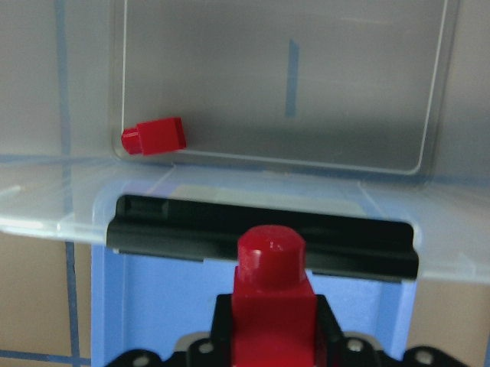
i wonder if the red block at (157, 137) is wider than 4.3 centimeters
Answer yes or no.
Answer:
No
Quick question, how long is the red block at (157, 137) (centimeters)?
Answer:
6.1 centimeters
